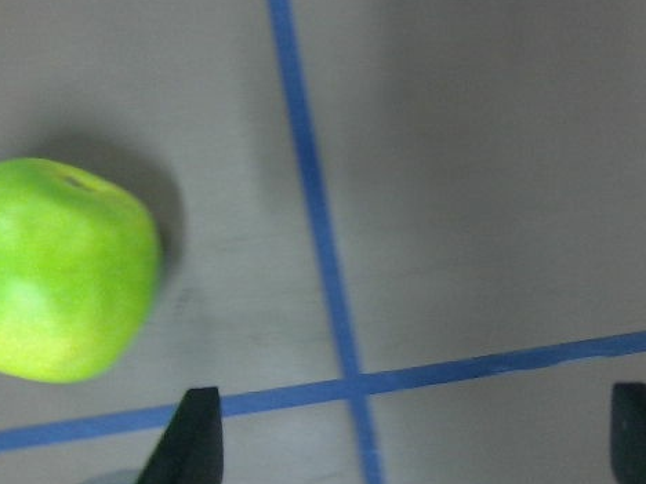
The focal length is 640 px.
Which direction and how far sideways to align the fingertips with the apple at 42,258?
[a] left 121 millimetres [b] right 121 millimetres
[a] left 121 millimetres
In the robot's wrist image, does the tool tip move up or down to aim at the apple at 42,258?
[a] down [b] up
[b] up
